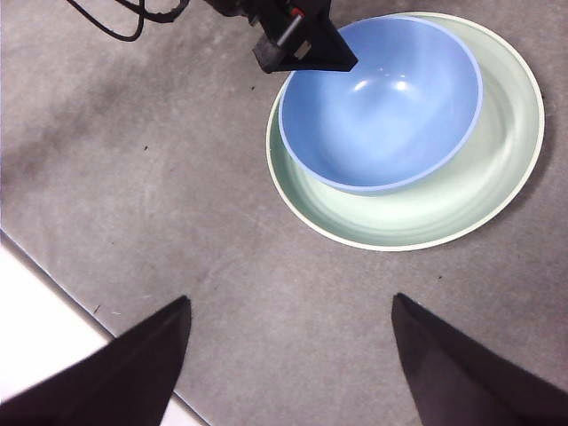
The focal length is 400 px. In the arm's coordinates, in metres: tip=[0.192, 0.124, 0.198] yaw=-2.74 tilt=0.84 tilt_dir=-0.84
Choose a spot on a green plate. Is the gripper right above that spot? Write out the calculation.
Green plate: at (453, 201)
Where the gripper would land: (377, 353)
Gap right in the picture ≈ 0.063 m
Gap up in the picture ≈ 0.103 m
Picture right, in the arm's axes = (cos(yaw), sin(yaw)) = (cos(-2.74), sin(-2.74)) = (-0.920, -0.391)
Picture up, in the arm's axes = (-sin(yaw), cos(yaw)) = (0.391, -0.920)
Move = gap right · picture right + gap up · picture up = 0.063 · (-0.920, -0.391) + 0.103 · (0.391, -0.920) = (-0.018, -0.119) m
Goal = tip + move = (0.192, 0.124) + (-0.018, -0.119) = (0.174, 0.005) m
Distance to move = √((-0.018)² + (-0.119)²) = 0.120 m
Lined up (within 0.02 m)? 0.120 ≥ 0.02, so no
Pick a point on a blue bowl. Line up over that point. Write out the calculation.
Blue bowl: at (371, 128)
Where the gripper would land: (377, 353)
Gap right in the picture ≈ 0.010 m
Gap up in the picture ≈ 0.176 m
Picture right, in the arm's axes = (cos(yaw), sin(yaw)) = (cos(-2.74), sin(-2.74)) = (-0.920, -0.391)
Picture up, in the arm's axes = (-sin(yaw), cos(yaw)) = (0.391, -0.920)
Move = gap right · picture right + gap up · picture up = 0.010 · (-0.920, -0.391) + 0.176 · (0.391, -0.920) = (0.060, -0.166) m
Goal = tip + move = (0.192, 0.124) + (0.060, -0.166) = (0.252, -0.042) m
Distance to move = √(0.060² + (-0.166)²) = 0.177 m
Lined up before the move (within 0.02 m)? 0.177 ≥ 0.02, so no
